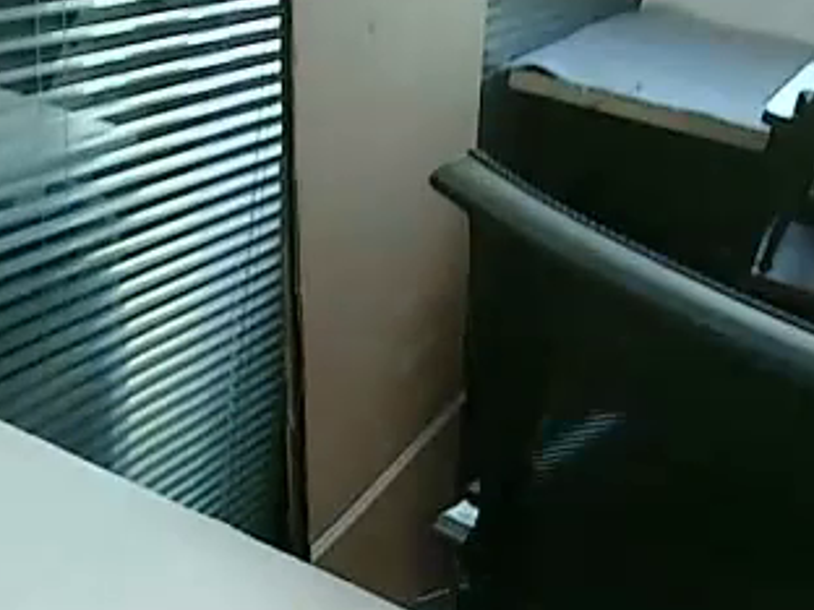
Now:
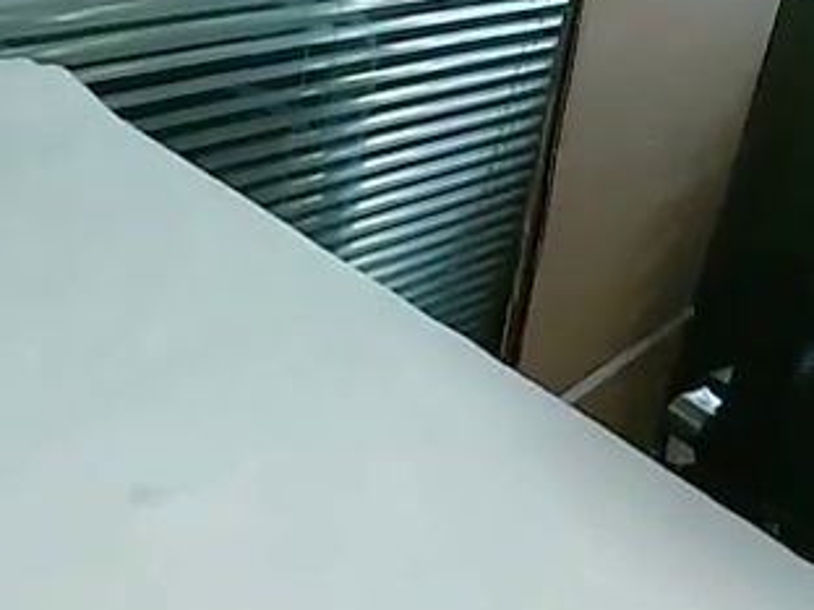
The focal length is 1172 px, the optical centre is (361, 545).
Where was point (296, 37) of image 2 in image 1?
[32, 230]
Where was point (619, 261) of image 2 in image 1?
[382, 372]
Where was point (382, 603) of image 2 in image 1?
out of view
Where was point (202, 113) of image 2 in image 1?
out of view
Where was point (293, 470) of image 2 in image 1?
out of view
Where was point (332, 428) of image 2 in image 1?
out of view
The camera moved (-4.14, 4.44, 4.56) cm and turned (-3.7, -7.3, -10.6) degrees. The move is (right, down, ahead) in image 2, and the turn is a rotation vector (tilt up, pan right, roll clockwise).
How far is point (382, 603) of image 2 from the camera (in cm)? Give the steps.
Same point in image 1: out of view, so can't triangulate
Depth ≈ 45.2 cm
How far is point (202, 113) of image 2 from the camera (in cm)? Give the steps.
Same point in image 1: out of view, so can't triangulate
Depth ≈ 91.5 cm
